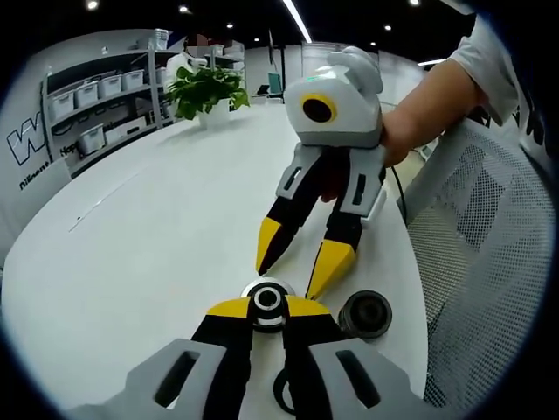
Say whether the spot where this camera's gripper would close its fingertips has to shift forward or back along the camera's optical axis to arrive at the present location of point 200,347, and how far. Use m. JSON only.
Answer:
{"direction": "back", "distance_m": 0.064}

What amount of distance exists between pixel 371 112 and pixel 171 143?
68.4 cm

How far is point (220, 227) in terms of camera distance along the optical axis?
21.4 cm

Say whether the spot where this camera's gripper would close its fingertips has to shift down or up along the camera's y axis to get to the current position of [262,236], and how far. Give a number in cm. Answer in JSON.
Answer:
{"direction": "up", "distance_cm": 3.8}

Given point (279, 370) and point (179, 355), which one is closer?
point (179, 355)

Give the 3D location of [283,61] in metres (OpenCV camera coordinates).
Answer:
(0.103, -1.653, 1.535)

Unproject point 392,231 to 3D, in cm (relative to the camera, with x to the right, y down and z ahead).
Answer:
(15.2, 2.4, 20.1)

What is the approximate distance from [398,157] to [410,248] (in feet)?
0.355

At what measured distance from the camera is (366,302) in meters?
0.116

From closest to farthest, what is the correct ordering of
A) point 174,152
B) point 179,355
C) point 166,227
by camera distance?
1. point 179,355
2. point 166,227
3. point 174,152

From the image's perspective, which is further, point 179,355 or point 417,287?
point 417,287

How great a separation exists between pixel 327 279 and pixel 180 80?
33.17 inches

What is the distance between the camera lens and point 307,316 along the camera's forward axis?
8.4cm

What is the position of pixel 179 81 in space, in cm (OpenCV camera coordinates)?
(-38.9, -53.6, 54.6)

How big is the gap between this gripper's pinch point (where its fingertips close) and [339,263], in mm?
47

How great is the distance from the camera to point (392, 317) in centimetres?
11.7

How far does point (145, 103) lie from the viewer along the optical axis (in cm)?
184.9

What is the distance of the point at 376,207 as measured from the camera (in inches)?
4.65

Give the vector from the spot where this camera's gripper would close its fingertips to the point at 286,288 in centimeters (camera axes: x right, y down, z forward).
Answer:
(0.6, -0.1, 1.8)

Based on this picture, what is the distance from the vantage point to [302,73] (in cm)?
405.3

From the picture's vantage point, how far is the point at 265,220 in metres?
0.163

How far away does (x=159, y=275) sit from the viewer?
157mm

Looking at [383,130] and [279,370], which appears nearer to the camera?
[279,370]

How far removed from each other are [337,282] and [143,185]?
390mm

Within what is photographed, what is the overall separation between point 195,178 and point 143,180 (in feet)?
0.483

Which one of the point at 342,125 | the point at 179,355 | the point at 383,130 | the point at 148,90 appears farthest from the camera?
the point at 148,90

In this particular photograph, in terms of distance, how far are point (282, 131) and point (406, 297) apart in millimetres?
586
